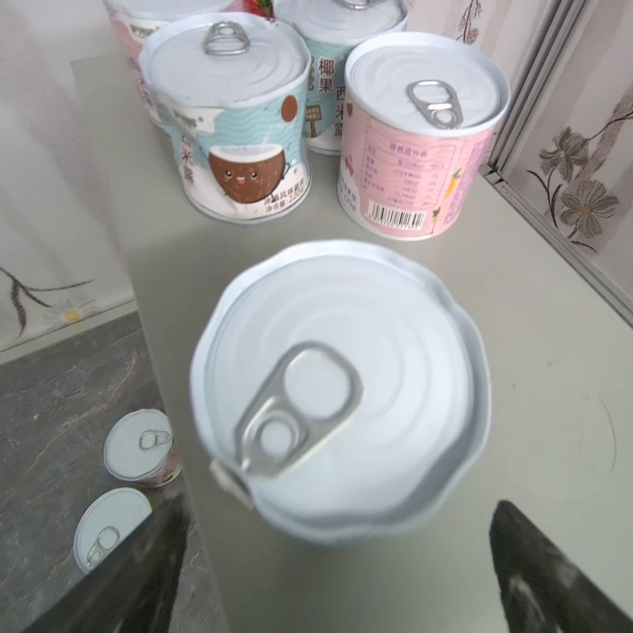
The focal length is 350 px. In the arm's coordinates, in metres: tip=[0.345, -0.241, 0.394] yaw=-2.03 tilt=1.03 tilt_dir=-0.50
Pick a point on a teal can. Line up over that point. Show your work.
Teal can: at (342, 384)
Going straight down, the gripper lands at: (336, 516)
Error right in the image ≈ 0.000 m
Error up in the image ≈ 0.025 m
Image right, in the arm's axes = (cos(yaw), sin(yaw)) = (cos(-2.03), sin(-2.03)) = (-0.443, -0.896)
Image up, in the arm's axes = (-sin(yaw), cos(yaw)) = (0.896, -0.443)
Move = error right × image right + error up × image up = 0.000 × (-0.443, -0.896) + 0.025 × (0.896, -0.443) = (0.022, -0.011) m
Target = tip + move = (0.345, -0.241) + (0.022, -0.011) = (0.367, -0.252) m
Length of the move = √(0.022² + (-0.011)²) = 0.025 m
Lined up before moving (within 0.02 m)? 0.025 ≥ 0.02, so no
